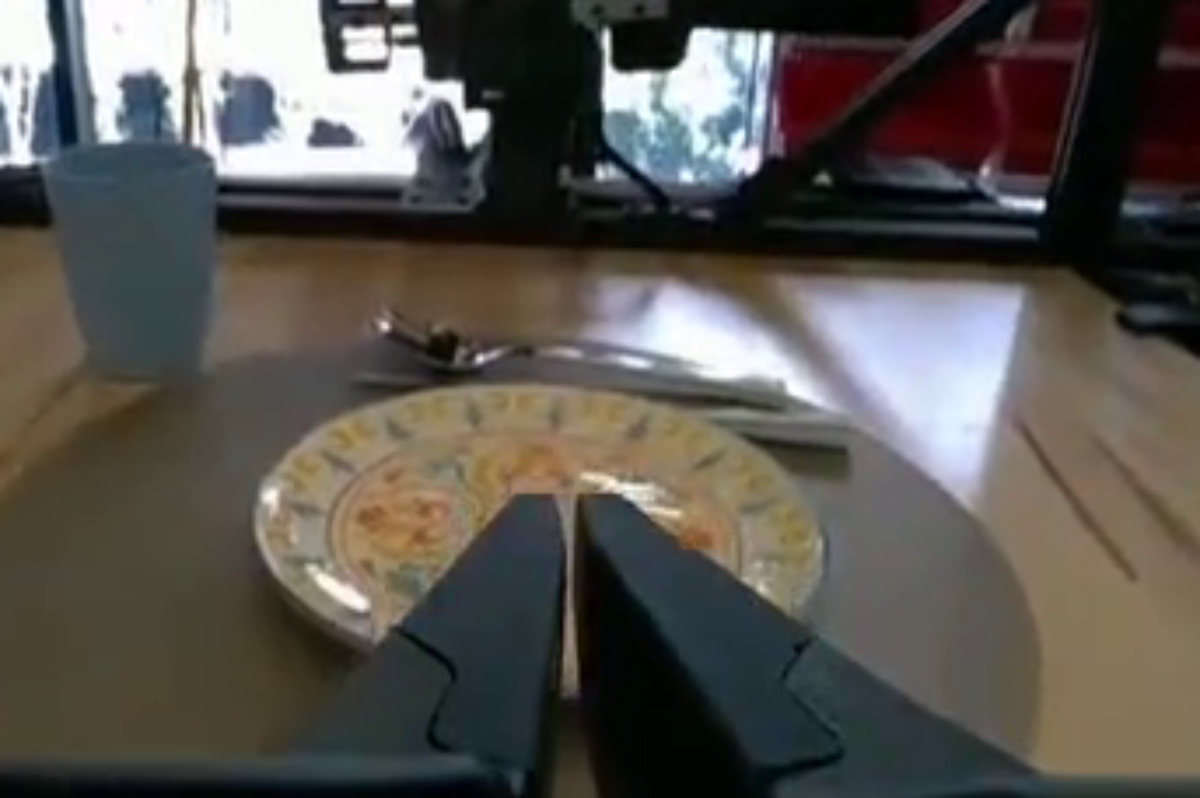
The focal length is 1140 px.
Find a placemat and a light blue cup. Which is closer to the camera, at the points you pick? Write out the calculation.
Placemat: at (141, 652), depth ~ 35.8 cm
Light blue cup: at (131, 187), depth ~ 51.5 cm
Comparison: 35.8 < 51.5
Answer: placemat
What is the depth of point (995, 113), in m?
3.296
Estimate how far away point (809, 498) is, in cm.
46.2
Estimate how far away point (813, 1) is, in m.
1.114
